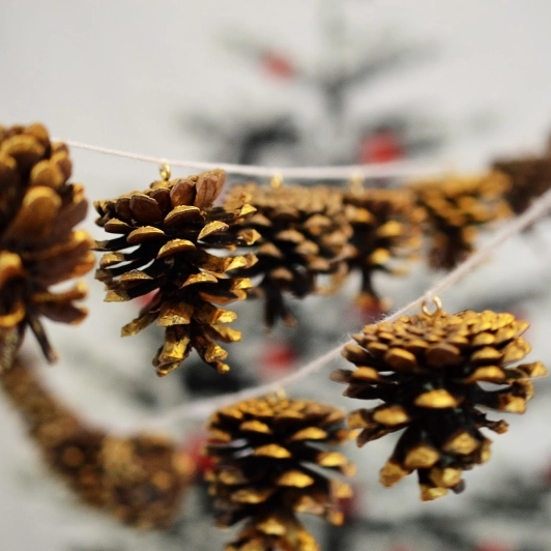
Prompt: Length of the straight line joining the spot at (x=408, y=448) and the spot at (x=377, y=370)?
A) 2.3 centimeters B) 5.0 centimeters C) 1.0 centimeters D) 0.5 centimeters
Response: A)

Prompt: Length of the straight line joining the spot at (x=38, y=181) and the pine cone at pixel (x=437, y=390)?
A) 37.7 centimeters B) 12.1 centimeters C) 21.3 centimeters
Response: B)

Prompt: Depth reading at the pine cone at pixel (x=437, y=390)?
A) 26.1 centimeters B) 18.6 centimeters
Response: B)

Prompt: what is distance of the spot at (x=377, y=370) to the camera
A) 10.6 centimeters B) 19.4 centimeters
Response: B)

